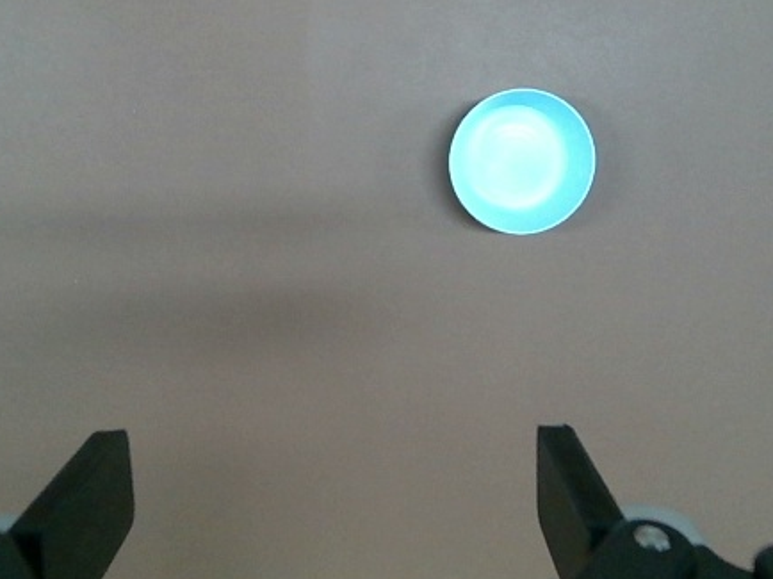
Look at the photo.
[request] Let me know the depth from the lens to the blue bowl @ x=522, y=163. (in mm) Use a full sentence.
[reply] From the lens, the blue bowl @ x=522, y=163 is about 608 mm away.
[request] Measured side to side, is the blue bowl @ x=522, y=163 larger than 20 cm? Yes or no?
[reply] no
